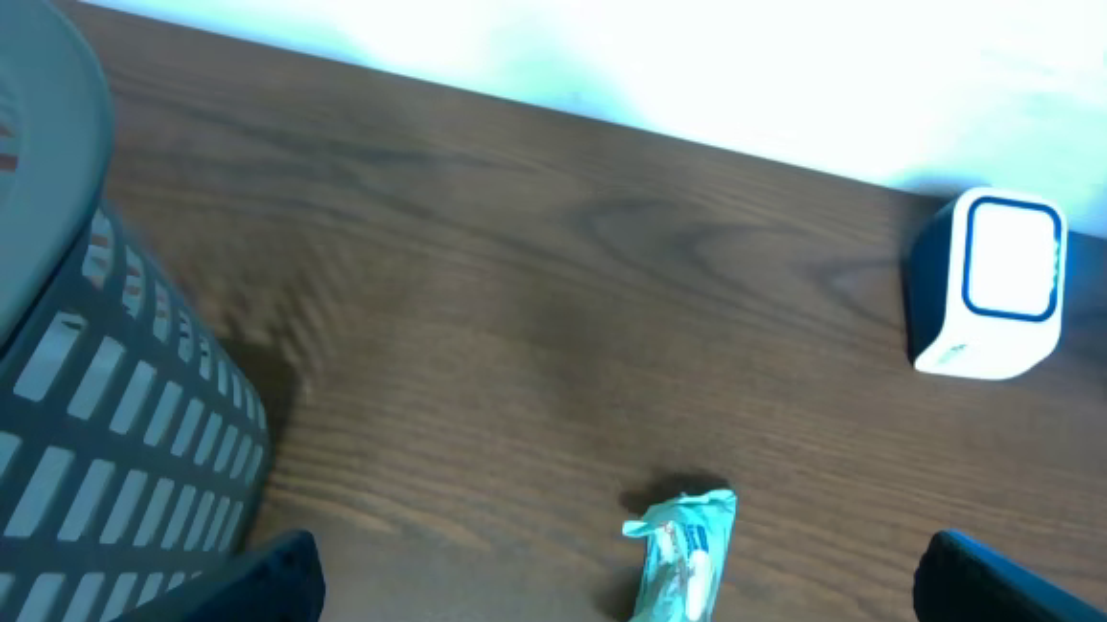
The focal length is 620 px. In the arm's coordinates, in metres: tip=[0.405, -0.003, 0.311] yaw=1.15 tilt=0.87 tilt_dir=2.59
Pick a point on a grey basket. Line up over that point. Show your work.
Grey basket: at (135, 423)
Spot straight below the gripper: (535, 597)
Error right in the image ~ -0.155 m
Error up in the image ~ 0.053 m
Image right, in the arm's axes = (cos(yaw), sin(yaw)) = (cos(1.15), sin(1.15)) = (0.408, 0.913)
Image up, in the arm's axes = (-sin(yaw), cos(yaw)) = (-0.913, 0.408)
Move = error right * image right + error up * image up = -0.155 * (0.408, 0.913) + 0.053 * (-0.913, 0.408) = (-0.112, -0.120) m
Target = tip + move = (0.405, -0.003) + (-0.112, -0.120) = (0.293, -0.123) m
Length of the move = sqrt((-0.112)**2 + (-0.120)**2) = 0.164 m
Already lined up (within 0.02 m)? 0.164 >= 0.02, so no
